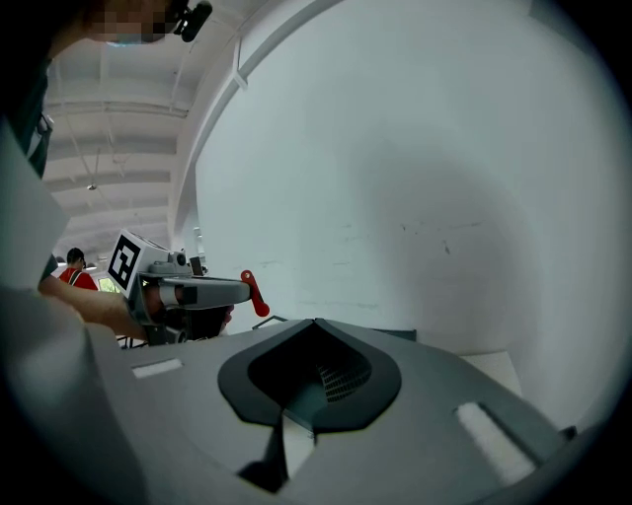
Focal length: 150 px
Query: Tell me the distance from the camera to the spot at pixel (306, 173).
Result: 39.5 centimetres
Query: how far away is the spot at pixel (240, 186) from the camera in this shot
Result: 61.0 centimetres
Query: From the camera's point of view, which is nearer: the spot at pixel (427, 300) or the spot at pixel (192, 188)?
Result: the spot at pixel (427, 300)
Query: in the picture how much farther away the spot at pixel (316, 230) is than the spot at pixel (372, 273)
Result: 7.4 centimetres
